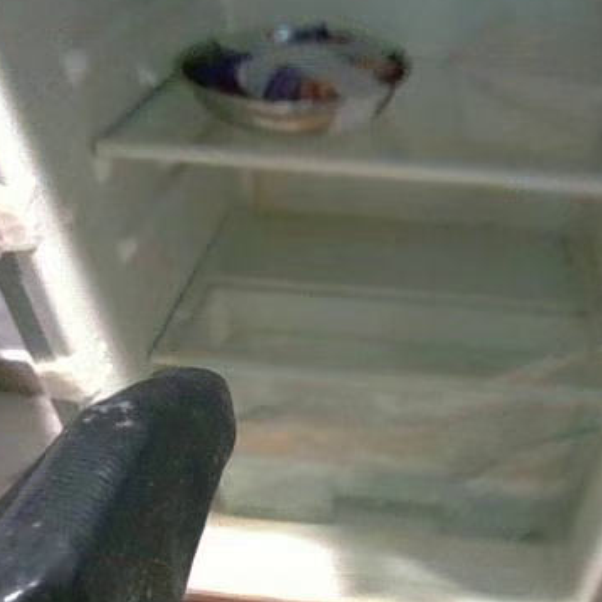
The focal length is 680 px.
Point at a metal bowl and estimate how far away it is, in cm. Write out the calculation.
Position in the image: (211, 63)
Edges: (187, 79), (404, 79)
Size in the image = 404 − 187 = 217 px
True size ≈ 14.7 cm
Depth = focal length × true size / size in the image = 680 × 14.7 / 217 = 46.1 cm
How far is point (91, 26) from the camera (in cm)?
42.3
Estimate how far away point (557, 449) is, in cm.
60.1
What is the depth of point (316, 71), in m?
0.459
